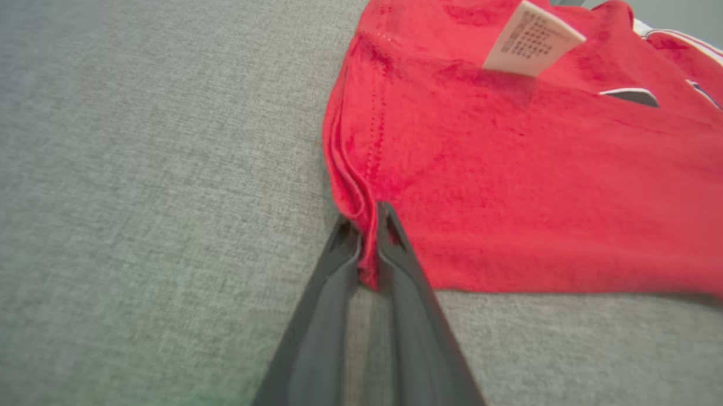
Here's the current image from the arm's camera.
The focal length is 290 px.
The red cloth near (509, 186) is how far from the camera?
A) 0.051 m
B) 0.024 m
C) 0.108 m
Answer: C
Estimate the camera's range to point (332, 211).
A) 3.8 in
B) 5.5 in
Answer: A
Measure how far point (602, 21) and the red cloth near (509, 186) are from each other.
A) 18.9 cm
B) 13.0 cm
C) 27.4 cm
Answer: A
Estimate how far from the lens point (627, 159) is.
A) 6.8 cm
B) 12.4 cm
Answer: B
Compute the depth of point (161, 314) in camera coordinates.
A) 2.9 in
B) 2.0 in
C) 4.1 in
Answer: A
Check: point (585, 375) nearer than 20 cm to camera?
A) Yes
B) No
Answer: A
